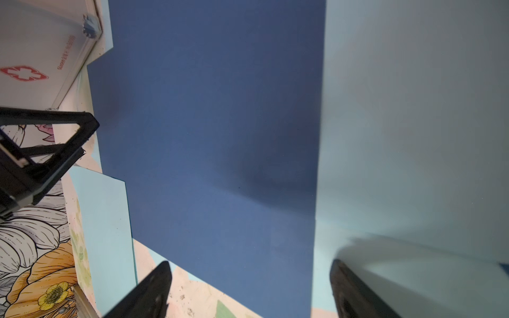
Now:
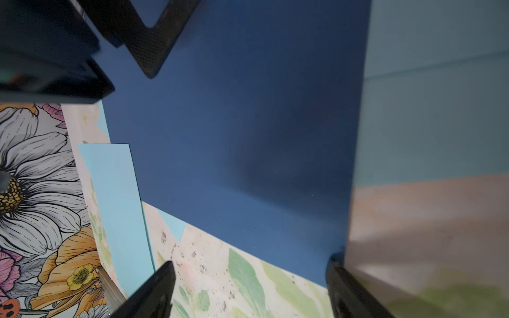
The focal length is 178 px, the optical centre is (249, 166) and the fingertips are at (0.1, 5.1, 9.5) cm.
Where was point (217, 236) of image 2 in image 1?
[206, 281]
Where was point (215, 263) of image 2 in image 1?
[203, 310]
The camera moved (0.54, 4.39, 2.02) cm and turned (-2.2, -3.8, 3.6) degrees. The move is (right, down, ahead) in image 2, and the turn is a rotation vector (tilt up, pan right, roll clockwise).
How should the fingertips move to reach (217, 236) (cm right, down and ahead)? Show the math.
In image 1: (206, 281)
Lens distortion: small, but non-square pixels can throw off triangulation
Estimated depth ≈ 14.9 cm
Right of the camera ≈ -2.7 cm
Down from the camera ≈ 5.5 cm
Offset = (right, down, depth) − fingertips = (-2.7, 5.5, 14.9) − (0.1, 5.1, 9.5) = (-2.8, 0.4, 5.4) cm
Between the fingers? no
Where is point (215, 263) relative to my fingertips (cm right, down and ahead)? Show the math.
In image 1: (203, 310)
Lens distortion: small, but non-square pixels can throw off triangulation
Estimated depth ≈ 15.8 cm
Right of the camera ≈ -3.0 cm
Down from the camera ≈ 8.1 cm
Offset = (right, down, depth) − fingertips = (-3.0, 8.1, 15.8) − (0.1, 5.1, 9.5) = (-3.1, 3.0, 6.3) cm
Between the fingers? no
